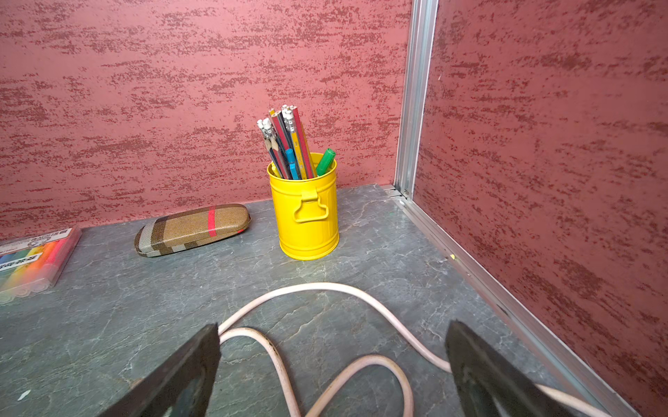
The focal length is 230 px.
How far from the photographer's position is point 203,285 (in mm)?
298

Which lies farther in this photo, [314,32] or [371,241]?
[314,32]

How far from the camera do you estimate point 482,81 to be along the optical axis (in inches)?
12.98

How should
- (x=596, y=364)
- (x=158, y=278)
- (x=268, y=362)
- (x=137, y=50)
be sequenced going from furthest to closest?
(x=137, y=50)
(x=158, y=278)
(x=596, y=364)
(x=268, y=362)

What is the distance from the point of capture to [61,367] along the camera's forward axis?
0.726 feet

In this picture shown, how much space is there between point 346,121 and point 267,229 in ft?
0.829

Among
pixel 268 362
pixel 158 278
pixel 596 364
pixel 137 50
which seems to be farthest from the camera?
pixel 137 50

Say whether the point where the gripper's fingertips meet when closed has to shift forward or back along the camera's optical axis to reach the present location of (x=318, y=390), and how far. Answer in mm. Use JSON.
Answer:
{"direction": "forward", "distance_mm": 102}

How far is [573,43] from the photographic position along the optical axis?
226 millimetres

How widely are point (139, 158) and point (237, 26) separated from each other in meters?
0.273

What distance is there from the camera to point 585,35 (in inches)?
8.52

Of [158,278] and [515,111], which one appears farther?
[158,278]

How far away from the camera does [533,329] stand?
0.924 feet

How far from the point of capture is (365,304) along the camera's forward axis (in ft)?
0.867

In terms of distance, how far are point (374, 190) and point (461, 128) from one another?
7.46 inches

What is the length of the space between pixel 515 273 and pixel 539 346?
0.082m

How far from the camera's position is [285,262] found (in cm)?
32.7

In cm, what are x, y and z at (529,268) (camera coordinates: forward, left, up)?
(29.7, -25.3, -7.6)

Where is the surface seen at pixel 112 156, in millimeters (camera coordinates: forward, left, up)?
(407, 379, 77)

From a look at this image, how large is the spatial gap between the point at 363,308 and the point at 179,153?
0.404 meters

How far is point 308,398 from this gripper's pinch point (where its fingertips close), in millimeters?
140

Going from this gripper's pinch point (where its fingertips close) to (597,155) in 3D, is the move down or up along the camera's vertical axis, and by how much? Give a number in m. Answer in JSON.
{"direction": "up", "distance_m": 0.093}

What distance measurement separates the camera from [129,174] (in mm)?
426

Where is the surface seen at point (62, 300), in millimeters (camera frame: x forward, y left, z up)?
(287, 328, -111)

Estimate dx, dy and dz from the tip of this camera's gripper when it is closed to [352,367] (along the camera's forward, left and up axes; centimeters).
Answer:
(10.8, -1.9, -8.1)

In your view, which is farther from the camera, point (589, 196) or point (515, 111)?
point (515, 111)

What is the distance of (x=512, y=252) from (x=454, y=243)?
9.3cm
